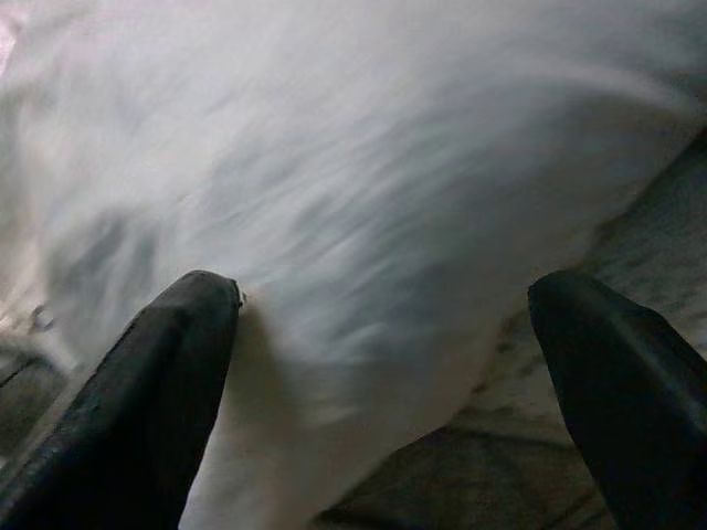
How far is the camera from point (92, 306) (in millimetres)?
159

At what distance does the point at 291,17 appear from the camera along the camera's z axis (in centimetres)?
13.2

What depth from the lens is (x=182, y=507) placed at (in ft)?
0.243

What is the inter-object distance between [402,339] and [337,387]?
1.8 cm

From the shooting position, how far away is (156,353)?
2.55 inches

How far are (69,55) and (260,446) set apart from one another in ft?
0.643

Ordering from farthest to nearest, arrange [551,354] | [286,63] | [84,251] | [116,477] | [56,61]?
[56,61], [84,251], [286,63], [551,354], [116,477]

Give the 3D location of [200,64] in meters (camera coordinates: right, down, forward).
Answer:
(-0.047, -0.059, 0.136)

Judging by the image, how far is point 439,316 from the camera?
108 millimetres

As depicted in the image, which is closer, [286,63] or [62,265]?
[286,63]

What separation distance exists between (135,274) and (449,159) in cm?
9.5

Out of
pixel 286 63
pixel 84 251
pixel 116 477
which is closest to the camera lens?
pixel 116 477

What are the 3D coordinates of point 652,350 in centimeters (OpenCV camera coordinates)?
(4.4, 1.3, 6.6)

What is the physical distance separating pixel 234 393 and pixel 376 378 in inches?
1.25

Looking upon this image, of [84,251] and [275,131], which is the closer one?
[275,131]

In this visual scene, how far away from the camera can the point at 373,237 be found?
0.101m

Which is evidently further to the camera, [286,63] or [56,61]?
[56,61]

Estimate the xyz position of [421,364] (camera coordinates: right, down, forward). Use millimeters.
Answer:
(16, 25, 107)

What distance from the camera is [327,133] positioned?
109 millimetres

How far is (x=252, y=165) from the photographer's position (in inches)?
4.41

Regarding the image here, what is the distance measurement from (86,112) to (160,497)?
16.4 centimetres

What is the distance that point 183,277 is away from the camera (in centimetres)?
9.0
